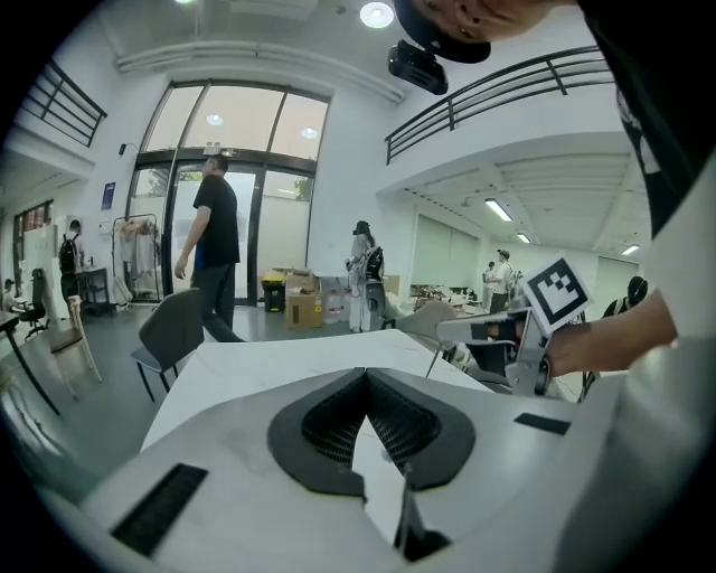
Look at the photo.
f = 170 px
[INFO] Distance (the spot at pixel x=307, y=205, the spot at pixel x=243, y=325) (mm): 2219
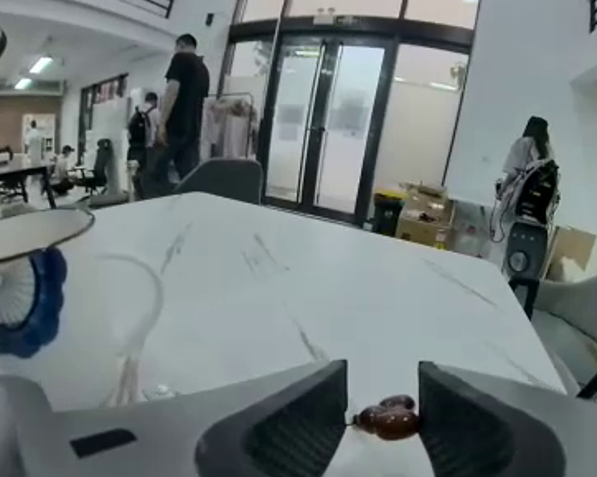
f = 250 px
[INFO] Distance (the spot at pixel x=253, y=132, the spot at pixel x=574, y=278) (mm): 4281
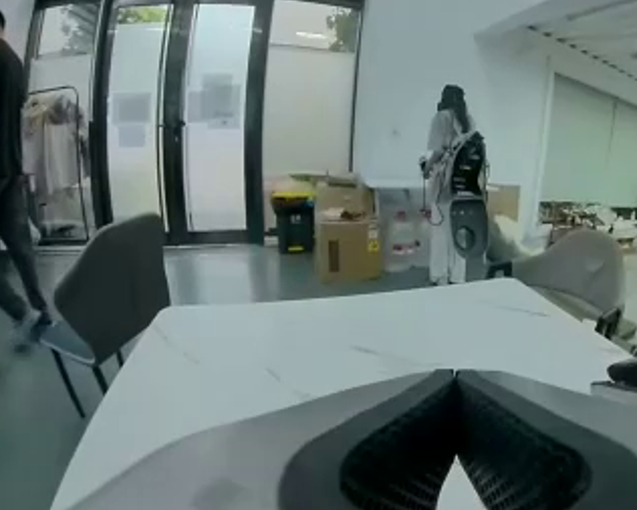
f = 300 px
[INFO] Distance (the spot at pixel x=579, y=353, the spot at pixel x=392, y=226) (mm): 2149
